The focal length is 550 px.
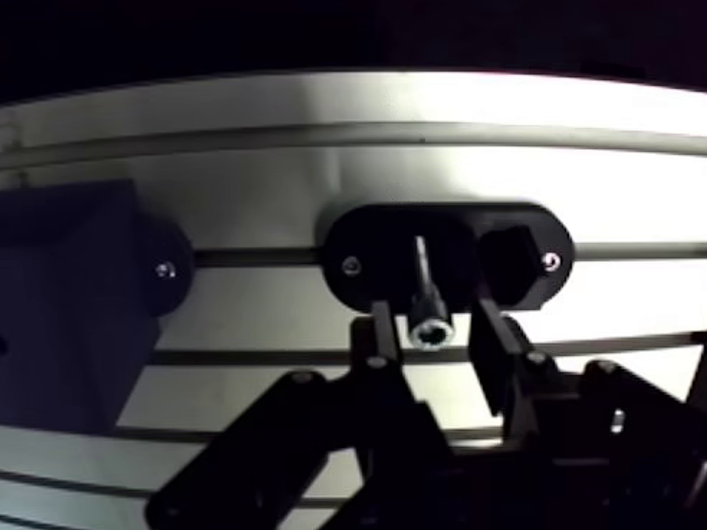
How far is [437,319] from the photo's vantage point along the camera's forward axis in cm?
17.6

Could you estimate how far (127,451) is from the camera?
0.274m

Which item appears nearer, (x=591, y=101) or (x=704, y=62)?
(x=591, y=101)

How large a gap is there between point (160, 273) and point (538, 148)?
0.528ft

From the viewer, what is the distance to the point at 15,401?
0.565ft

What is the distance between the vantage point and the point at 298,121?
0.665 feet

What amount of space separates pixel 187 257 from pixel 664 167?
20.7cm

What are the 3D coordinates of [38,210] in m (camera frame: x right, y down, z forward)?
(-0.116, -0.020, 0.179)

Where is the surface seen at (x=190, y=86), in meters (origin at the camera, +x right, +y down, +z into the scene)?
(-0.062, -0.068, 0.196)

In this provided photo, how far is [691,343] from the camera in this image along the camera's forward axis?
0.824 ft

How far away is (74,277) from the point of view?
15.9cm

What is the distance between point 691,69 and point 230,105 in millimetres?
1309

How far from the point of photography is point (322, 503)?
0.291 m

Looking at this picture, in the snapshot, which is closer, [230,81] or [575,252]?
[230,81]

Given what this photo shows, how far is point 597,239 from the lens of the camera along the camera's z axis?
0.224 meters

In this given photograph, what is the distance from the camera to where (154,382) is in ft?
0.833

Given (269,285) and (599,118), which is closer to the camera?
(599,118)

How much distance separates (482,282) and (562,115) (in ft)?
0.243

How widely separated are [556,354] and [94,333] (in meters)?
0.203

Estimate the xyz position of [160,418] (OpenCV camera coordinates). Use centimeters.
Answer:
(-9.9, 7.9, 26.3)

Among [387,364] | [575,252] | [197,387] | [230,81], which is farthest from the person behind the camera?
[197,387]

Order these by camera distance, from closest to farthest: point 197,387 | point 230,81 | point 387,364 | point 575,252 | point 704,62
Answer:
point 387,364 < point 230,81 < point 575,252 < point 197,387 < point 704,62

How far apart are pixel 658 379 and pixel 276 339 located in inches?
7.87
